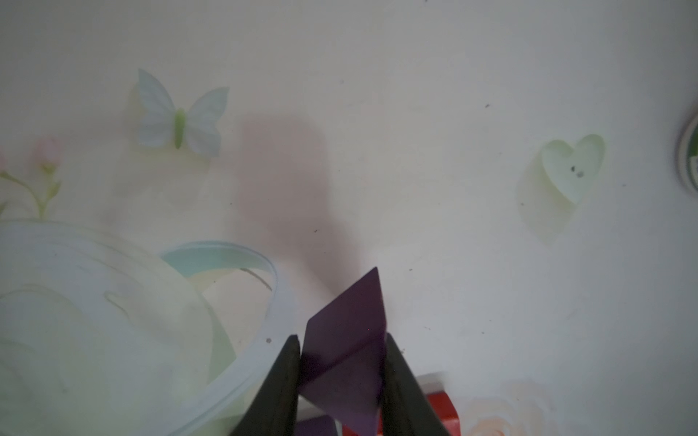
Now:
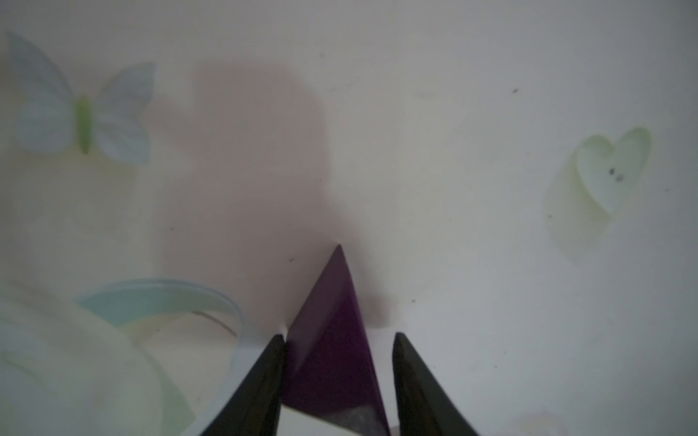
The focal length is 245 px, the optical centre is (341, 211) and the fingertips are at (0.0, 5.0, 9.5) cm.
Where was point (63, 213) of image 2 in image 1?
[158, 189]
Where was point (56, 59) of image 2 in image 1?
[166, 86]
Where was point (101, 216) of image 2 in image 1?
[183, 193]
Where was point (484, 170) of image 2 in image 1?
[464, 166]
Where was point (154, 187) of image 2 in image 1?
[222, 173]
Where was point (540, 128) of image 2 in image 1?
[509, 133]
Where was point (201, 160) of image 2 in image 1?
[255, 155]
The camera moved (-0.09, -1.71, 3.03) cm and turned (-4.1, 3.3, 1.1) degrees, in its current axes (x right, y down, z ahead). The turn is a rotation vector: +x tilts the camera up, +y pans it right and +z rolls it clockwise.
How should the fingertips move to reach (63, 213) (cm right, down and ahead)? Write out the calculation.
Match in image 1: (158, 189)
Lens distortion: small
Without the rotation = (158, 189) rotated by (4.1, -3.3, -1.1) degrees = (133, 174)
Disparity in x = 133 − 63 = 70 px
Pixels from centre = 133 − 341 = -208 px
Depth = (focal length × move right − pixels from centre × move ahead) / disparity = (245 × (-0.09) − (-208) × 3.03) / 70 = (-22.05 − (-630.24)) / 70 = 608.19 / 70 = 8.7 cm
Right of the camera = (x − centre x) × depth / focal length = (63 − 341) × 8.7 / 245 = -9.9 cm
Down from the camera = (y − centre y) × depth / focal length = (213 − 211) × 8.7 / 245 = 0.1 cm
Offset = (right, down, depth) − fingertips = (-9.9, 0.1, 8.7) − (0.0, 5.0, 9.5) = (-9.9, -4.9, -0.8) cm
Would the fingertips close on that exact spot? no
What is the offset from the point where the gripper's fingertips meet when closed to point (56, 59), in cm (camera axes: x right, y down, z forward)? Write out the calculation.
Match in image 1: (166, 86)
Lens distortion: small
Without the rotation = (166, 86) rotated by (4.1, -3.3, -1.1) degrees = (133, 60)
Disparity in x = 133 − 56 = 77 px
Pixels from centre = 133 − 341 = -208 px
Depth = (focal length × move right − pixels from centre × move ahead) / disparity = (245 × (-0.09) − (-208) × 3.03) / 77 = (-22.05 − (-630.24)) / 77 = 608.19 / 77 = 7.9 cm
Right of the camera ≈ -9.3 cm
Down from the camera ≈ -4.6 cm
Offset = (right, down, depth) − fingertips = (-9.3, -4.6, 7.9) − (0.0, 5.0, 9.5) = (-9.3, -9.6, -1.6) cm
Would the fingertips close on that exact spot? no
